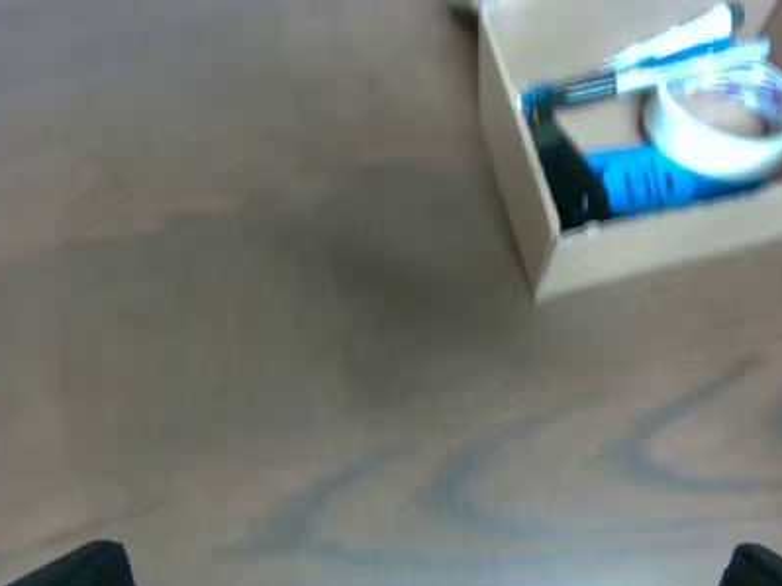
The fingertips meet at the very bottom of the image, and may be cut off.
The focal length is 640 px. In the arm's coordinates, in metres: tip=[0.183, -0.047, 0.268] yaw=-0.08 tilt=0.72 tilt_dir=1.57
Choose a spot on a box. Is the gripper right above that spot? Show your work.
Box: at (547, 38)
Where the gripper would land: (450, 541)
Error right in the picture: about 0.059 m
Error up in the picture: about 0.288 m
Picture right, in the arm's axes = (cos(yaw), sin(yaw)) = (cos(-0.08), sin(-0.08)) = (0.997, -0.080)
Picture up, in the arm's axes = (-sin(yaw), cos(yaw)) = (0.080, 0.997)
Move = error right * picture right + error up * picture up = 0.059 * (0.997, -0.080) + 0.288 * (0.080, 0.997) = (0.082, 0.282) m
Target = tip + move = (0.183, -0.047) + (0.082, 0.282) = (0.265, 0.235) m
Length of the move = sqrt(0.082^2 + 0.282^2) = 0.294 m
Lined up (within 0.02 m)? 0.294 >= 0.02, so no
